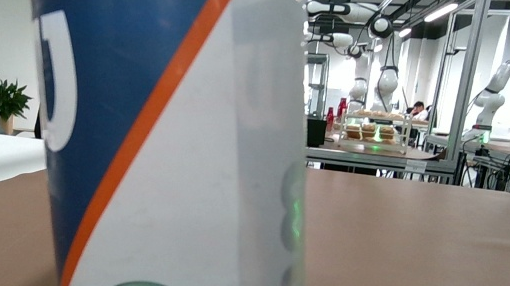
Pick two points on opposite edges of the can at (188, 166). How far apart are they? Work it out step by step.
Real size ~ 6.2 cm
Edge pixels: (47, 166), (303, 166)
Apparent size = 303 - 47 = 256 px
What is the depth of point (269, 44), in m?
0.082
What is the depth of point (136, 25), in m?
0.077
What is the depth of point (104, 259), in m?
0.087
